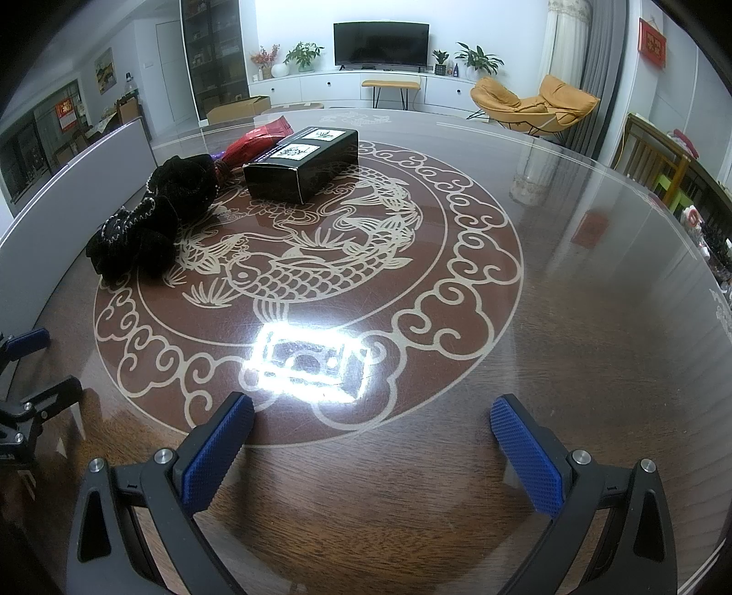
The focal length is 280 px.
**Question:** Estimate the distance from the camera to point (x=196, y=207). No need to be exact.
**Answer:** 7 inches

**Question:** Depth-wise, which is further back, point (x=288, y=489) or point (x=391, y=105)?
**Answer:** Point (x=391, y=105)

**Question:** Now determine: point (x=362, y=74) or point (x=610, y=328), which is farther from the camera?
**Answer:** Point (x=362, y=74)

**Question:** Of point (x=398, y=127) and point (x=433, y=383), which is a longer way from the camera?
**Answer:** Point (x=398, y=127)

